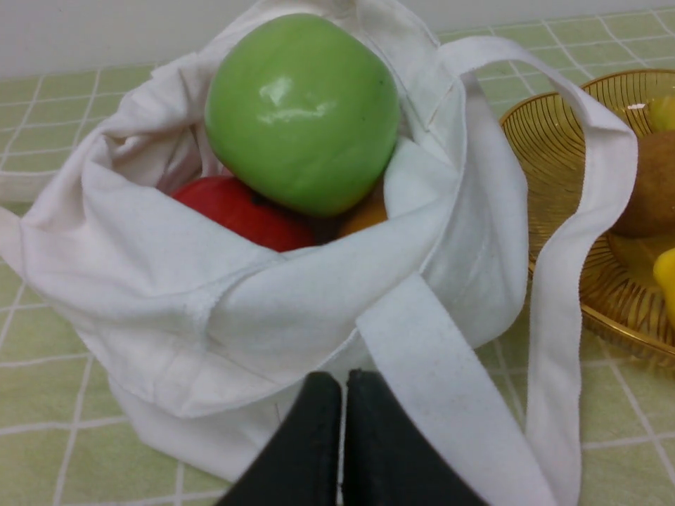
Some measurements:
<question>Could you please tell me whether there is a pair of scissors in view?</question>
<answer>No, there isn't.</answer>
<question>checking depth order, the cloth bag at column 159, row 281 or the plate at column 552, row 119 nearer the camera?</question>
<answer>cloth bag</answer>
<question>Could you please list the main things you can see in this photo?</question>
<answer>Bag, fruit-like objects, bowl, checked tablecloth, gripper</answer>
<question>quick q: the point at column 117, row 251 farther from cam than the point at column 379, row 336? Answer yes or no.</question>
<answer>Yes</answer>
<question>Compute the depth difference, the point at column 575, row 364 minus the point at column 465, row 246. Report lengths in millimetres. Just the number.</question>
<answer>43</answer>
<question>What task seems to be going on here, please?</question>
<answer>Apparently moving produce into or out of a bag</answer>
<question>Distance from the cloth bag at column 159, row 281 to the plate at column 552, row 119 (millimetres)? Just the number.</question>
<answer>279</answer>
